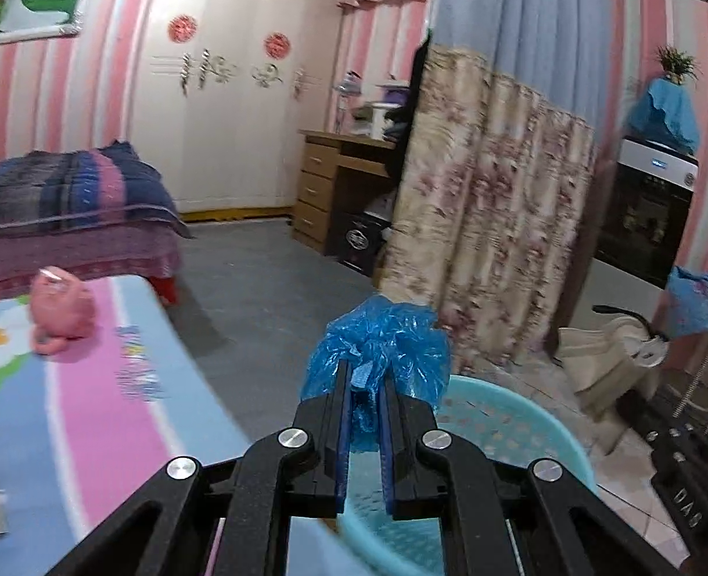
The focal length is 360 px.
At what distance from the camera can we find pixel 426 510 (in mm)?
65

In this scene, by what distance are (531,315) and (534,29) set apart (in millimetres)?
923

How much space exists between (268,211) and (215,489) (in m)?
2.885

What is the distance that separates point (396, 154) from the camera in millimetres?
1512

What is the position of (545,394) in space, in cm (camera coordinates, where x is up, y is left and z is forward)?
(-40.5, -71.4, 117.0)

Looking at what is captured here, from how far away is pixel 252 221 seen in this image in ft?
8.724

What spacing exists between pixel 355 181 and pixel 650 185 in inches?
62.50

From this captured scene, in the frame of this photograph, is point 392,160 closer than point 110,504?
No

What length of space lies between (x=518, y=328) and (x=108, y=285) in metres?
1.193

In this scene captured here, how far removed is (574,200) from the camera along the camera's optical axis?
3.342ft

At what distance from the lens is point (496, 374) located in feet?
4.139

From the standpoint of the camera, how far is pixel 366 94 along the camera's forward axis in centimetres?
241.4

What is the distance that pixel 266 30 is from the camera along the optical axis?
6.967ft

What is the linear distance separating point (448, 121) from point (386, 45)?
2114mm

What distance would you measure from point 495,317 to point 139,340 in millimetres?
996

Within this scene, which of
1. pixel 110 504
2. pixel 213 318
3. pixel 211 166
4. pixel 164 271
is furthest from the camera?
pixel 211 166

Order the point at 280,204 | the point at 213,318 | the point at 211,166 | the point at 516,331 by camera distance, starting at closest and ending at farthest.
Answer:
1. the point at 516,331
2. the point at 213,318
3. the point at 211,166
4. the point at 280,204

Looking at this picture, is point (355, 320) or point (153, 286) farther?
point (153, 286)

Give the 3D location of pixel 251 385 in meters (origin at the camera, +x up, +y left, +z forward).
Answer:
(-0.299, 0.314, 1.044)

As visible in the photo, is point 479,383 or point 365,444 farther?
point 479,383

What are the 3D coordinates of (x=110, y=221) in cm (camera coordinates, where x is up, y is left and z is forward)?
(19.9, 74.3, 89.5)

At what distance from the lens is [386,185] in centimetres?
216.4

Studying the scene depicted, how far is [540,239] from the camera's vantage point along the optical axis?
3.383 ft
